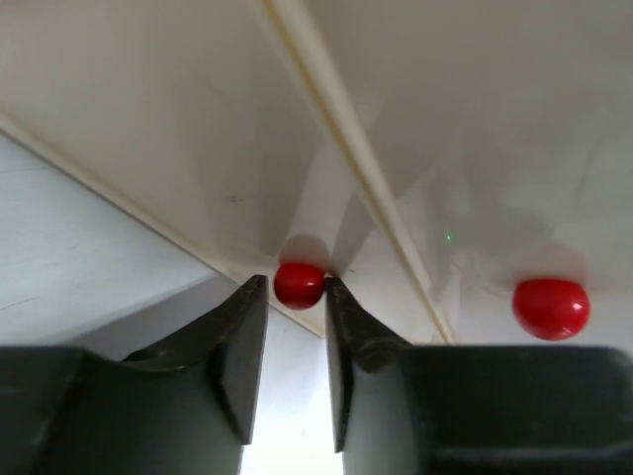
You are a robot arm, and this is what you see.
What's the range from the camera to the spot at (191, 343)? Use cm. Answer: 8.3 centimetres
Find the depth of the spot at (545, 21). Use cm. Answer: 4.5 centimetres
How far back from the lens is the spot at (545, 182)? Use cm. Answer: 6.9 centimetres
